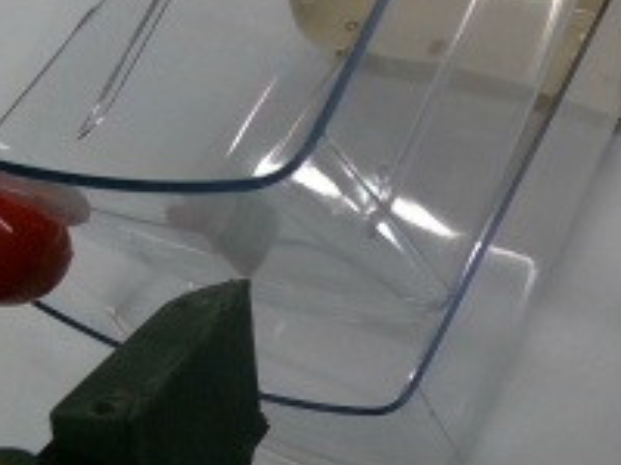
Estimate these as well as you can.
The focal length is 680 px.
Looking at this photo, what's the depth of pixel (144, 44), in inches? 12.4
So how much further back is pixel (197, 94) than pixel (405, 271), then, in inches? 3.3
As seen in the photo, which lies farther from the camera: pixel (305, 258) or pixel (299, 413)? pixel (305, 258)
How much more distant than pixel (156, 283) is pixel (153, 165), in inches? 1.5
